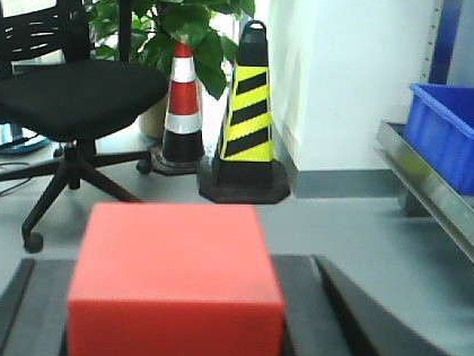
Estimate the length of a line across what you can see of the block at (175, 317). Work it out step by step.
Physical size: about 3.1 cm
Opposite edges: (69, 317), (283, 317)
Size in the image = 283 - 69 = 214 px
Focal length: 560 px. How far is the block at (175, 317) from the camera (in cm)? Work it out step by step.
Distance = focal length * physical size / size in the image = 560 * 3.1 / 214 = 8.1 cm
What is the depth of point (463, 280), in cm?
155.5
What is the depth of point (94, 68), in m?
1.895
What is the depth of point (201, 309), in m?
0.080
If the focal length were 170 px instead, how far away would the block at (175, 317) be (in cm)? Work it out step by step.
Distance = focal length * physical size / size in the image = 170 * 3.1 / 214 = 2.5 cm
